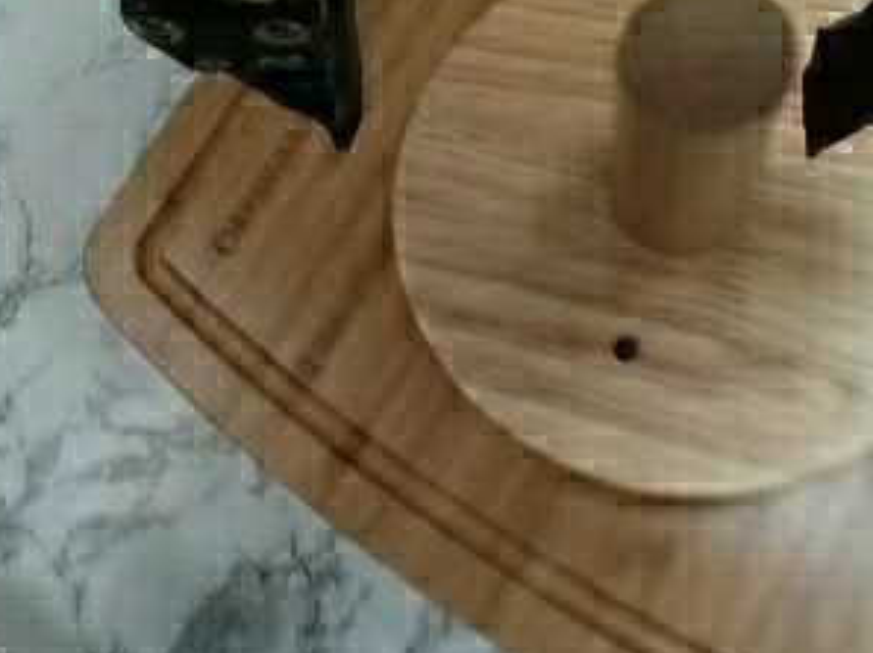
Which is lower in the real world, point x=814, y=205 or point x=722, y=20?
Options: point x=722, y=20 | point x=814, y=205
point x=814, y=205
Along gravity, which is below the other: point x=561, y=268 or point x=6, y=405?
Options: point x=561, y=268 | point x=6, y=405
point x=6, y=405
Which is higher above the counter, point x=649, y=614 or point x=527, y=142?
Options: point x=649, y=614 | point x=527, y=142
point x=527, y=142
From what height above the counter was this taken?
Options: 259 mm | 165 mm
259 mm
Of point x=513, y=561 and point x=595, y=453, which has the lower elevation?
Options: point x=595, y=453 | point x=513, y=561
point x=513, y=561
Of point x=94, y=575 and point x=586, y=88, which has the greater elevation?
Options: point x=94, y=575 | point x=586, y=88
point x=586, y=88
